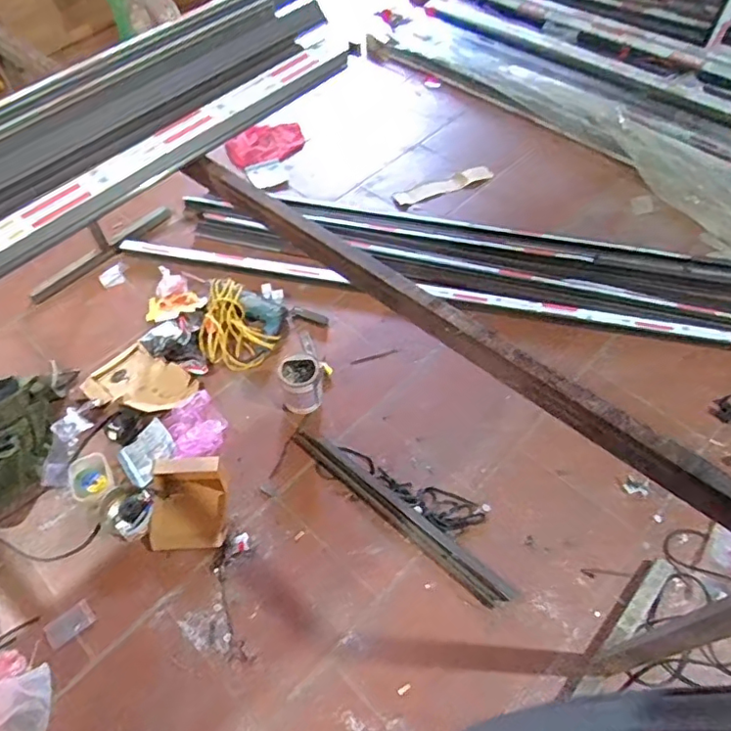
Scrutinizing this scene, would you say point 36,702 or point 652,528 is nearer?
point 36,702

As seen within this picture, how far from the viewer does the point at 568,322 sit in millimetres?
1929

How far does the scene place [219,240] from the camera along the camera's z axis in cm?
213.7

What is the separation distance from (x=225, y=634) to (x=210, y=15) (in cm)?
151.0

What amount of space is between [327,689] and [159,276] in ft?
4.90

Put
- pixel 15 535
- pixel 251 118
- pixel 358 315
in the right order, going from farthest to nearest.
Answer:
pixel 358 315
pixel 15 535
pixel 251 118

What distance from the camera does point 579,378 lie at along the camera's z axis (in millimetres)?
1957

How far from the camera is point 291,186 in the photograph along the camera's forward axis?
7.979 ft

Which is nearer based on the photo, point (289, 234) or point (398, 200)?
point (289, 234)

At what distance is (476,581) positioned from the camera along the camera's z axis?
1447 millimetres

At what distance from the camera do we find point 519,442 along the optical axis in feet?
5.54

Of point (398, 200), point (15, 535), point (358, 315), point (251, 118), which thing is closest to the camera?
point (251, 118)

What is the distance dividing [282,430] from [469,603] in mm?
708

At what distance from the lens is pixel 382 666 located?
4.330 feet

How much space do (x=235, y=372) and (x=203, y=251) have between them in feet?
1.85

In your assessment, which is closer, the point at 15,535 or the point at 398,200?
the point at 15,535

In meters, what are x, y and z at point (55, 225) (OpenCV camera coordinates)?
(-0.568, -0.256, 0.994)

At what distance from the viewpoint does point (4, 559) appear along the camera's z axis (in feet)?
4.72

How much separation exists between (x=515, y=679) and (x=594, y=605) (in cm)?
28.8

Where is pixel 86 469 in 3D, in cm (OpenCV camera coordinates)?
(-81.2, 30.2, 156.3)

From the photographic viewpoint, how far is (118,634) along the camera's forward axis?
4.460 feet

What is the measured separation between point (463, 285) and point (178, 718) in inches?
63.98

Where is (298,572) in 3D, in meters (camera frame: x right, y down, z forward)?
(-0.179, 0.554, 1.458)
